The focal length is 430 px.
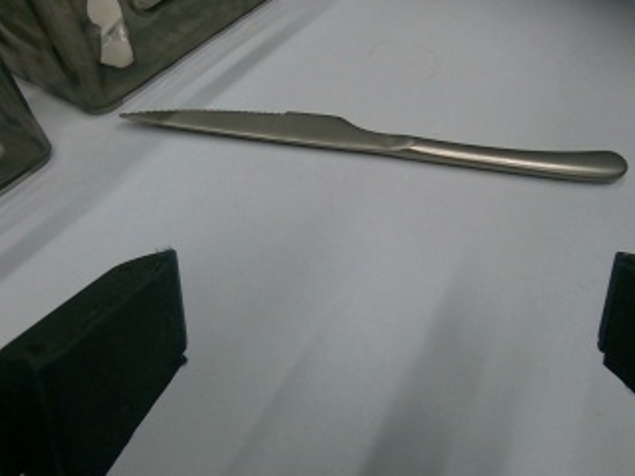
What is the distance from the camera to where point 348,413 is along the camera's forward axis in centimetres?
12.9

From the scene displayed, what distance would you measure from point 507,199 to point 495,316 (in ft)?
0.191

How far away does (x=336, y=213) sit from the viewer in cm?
17.3

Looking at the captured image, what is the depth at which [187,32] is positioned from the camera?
0.712 feet

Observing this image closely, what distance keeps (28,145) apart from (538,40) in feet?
0.913

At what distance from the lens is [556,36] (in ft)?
0.862

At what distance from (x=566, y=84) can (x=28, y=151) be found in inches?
10.45

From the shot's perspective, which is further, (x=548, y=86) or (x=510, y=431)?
(x=548, y=86)

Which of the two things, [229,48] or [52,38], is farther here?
[229,48]

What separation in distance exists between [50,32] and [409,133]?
151 millimetres

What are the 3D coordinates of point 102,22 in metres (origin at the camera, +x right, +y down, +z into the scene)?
(-0.085, -0.086, 0.176)

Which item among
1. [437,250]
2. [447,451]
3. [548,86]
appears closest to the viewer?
[447,451]

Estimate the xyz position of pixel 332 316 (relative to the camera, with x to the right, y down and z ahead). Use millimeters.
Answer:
(5, 27, 147)

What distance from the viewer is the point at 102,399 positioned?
68 mm

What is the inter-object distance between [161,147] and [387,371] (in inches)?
5.19

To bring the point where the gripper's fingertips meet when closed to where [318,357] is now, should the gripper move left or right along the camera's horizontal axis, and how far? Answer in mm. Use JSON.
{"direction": "left", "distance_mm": 19}

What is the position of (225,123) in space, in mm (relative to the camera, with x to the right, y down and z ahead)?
(-40, -51, 194)

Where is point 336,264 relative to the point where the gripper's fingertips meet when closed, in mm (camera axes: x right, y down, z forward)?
(-12, 3, 48)

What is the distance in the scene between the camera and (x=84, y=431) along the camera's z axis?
6.5 cm

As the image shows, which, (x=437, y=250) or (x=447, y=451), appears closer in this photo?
(x=447, y=451)

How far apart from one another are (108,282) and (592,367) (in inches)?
5.85

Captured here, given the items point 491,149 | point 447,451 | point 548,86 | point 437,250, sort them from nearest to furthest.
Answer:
point 447,451 → point 437,250 → point 491,149 → point 548,86

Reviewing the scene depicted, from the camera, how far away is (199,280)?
0.153 m

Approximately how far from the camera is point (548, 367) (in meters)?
0.139

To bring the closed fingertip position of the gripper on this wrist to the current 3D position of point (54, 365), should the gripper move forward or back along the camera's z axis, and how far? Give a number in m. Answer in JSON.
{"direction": "back", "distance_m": 0.052}

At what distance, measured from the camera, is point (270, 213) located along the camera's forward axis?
6.75 inches

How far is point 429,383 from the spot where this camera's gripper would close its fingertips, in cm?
4.9
